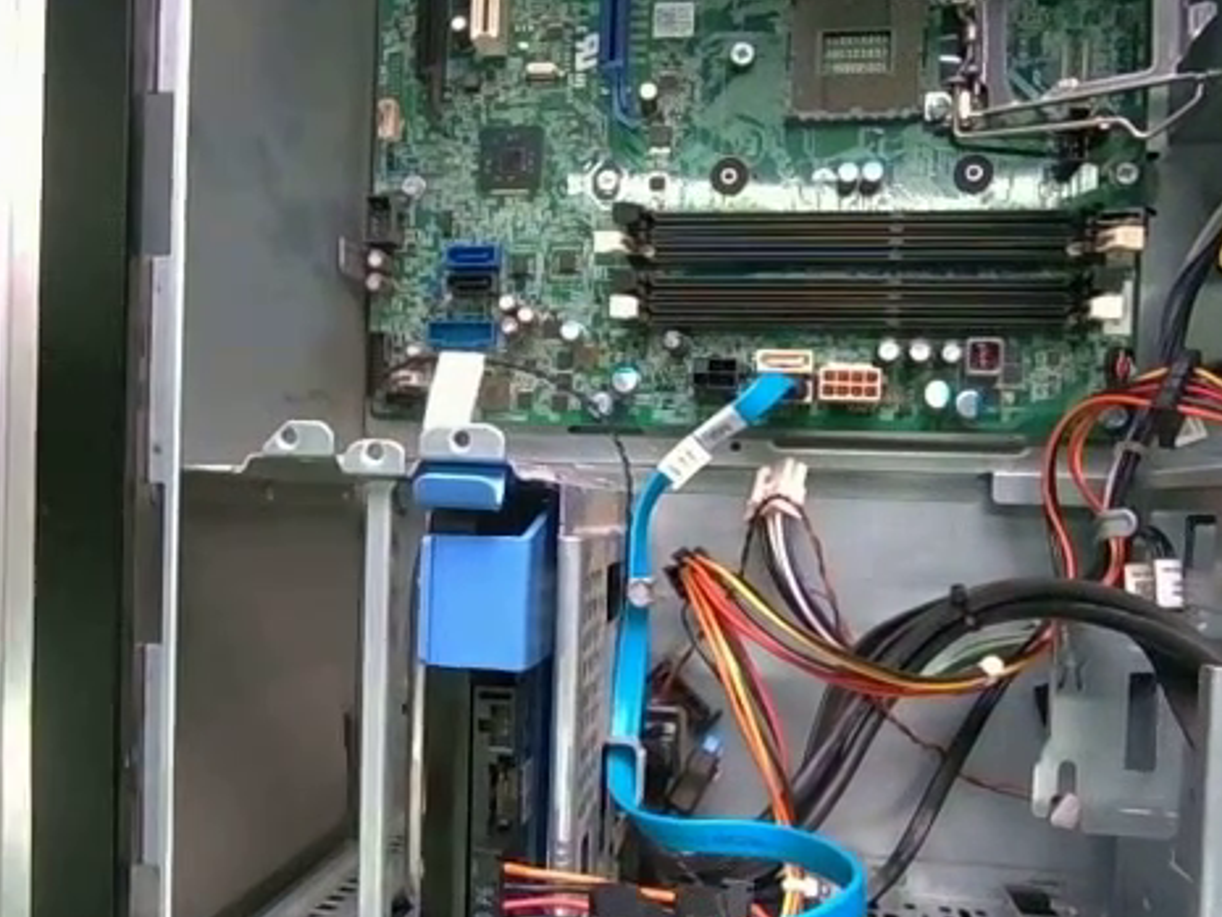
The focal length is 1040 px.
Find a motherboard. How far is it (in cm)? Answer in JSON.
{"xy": [684, 158], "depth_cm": 33.8}
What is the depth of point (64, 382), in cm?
20.2
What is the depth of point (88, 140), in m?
0.200
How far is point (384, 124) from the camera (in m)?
0.350
